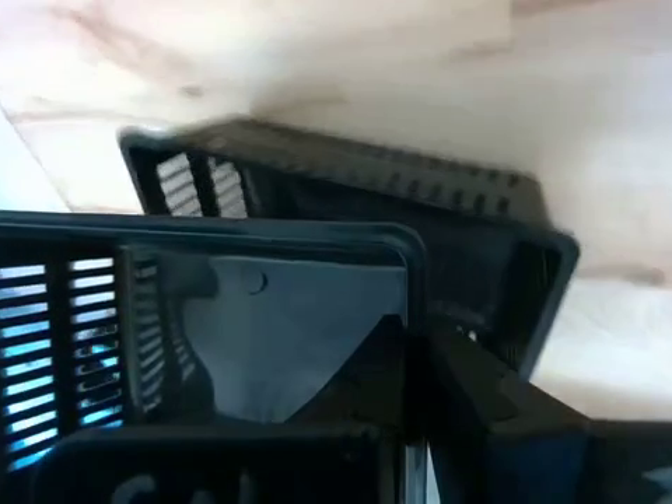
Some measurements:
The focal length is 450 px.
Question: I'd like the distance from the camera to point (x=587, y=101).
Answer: 14 cm

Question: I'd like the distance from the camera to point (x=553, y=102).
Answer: 15 cm

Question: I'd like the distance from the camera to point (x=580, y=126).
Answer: 15 cm

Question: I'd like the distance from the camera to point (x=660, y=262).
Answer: 16 cm

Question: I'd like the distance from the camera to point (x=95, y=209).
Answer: 31 cm

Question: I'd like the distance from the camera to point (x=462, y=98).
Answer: 16 cm

